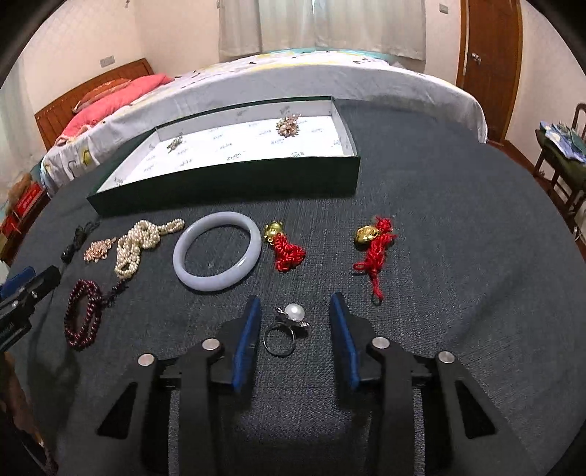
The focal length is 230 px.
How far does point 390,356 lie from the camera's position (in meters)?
0.066

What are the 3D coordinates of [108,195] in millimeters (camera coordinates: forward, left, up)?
(190, 221, 58)

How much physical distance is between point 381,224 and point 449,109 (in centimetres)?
51.0

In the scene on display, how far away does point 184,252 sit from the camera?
0.517 feet

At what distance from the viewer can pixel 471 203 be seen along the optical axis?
17.5 centimetres

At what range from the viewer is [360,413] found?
0.086 metres

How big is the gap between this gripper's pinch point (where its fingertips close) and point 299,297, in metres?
0.006

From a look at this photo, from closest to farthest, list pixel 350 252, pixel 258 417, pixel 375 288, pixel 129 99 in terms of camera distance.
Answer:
1. pixel 258 417
2. pixel 375 288
3. pixel 350 252
4. pixel 129 99

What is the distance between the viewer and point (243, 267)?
139mm

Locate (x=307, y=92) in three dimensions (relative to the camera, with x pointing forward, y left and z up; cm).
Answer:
(42.9, -2.6, 35.0)

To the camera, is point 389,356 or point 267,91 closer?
point 389,356

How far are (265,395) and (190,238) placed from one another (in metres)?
0.127

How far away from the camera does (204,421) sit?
41 millimetres

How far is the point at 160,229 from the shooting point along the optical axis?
173mm

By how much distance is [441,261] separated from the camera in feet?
0.450

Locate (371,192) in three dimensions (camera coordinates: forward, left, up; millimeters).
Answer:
(190, -67, 47)

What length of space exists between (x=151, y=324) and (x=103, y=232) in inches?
6.33

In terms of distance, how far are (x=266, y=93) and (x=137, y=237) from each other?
45.6 cm

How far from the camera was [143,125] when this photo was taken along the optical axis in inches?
19.95

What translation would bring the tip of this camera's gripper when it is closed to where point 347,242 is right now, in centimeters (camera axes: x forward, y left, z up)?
(2.6, -3.5, 3.8)

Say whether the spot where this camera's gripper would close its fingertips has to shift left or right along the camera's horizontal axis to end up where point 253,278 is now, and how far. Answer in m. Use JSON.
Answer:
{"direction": "left", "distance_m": 0.029}

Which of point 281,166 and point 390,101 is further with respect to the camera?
point 390,101

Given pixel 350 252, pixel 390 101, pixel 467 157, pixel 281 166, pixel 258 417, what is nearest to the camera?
pixel 258 417

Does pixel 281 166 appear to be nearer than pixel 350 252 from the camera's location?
No

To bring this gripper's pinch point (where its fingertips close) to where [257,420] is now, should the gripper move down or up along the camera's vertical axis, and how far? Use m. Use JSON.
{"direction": "down", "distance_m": 0.053}

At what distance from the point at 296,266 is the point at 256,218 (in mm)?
58

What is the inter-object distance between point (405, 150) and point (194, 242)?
264mm
